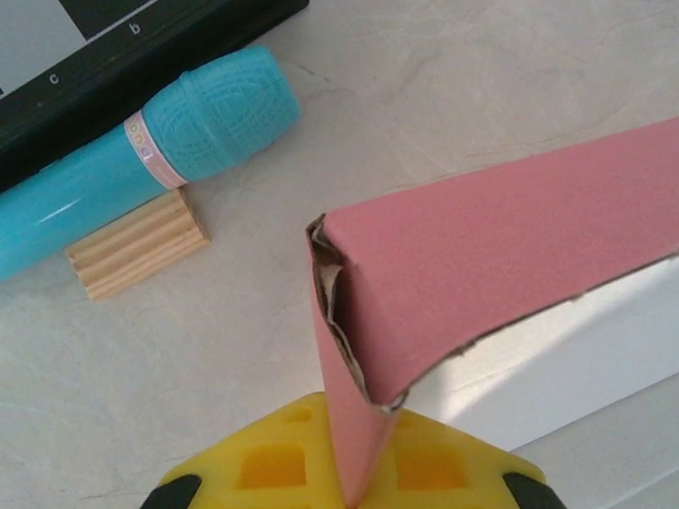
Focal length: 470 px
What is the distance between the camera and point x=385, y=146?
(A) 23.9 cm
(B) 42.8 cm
A
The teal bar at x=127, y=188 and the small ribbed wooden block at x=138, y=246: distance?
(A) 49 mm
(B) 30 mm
B
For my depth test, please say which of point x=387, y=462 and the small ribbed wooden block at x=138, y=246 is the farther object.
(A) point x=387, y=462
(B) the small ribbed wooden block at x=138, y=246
B
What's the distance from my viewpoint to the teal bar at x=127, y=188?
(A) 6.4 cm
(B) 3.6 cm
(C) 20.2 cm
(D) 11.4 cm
C
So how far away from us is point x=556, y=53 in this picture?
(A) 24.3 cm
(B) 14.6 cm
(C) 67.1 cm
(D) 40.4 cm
A
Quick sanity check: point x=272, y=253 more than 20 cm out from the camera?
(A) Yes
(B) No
A
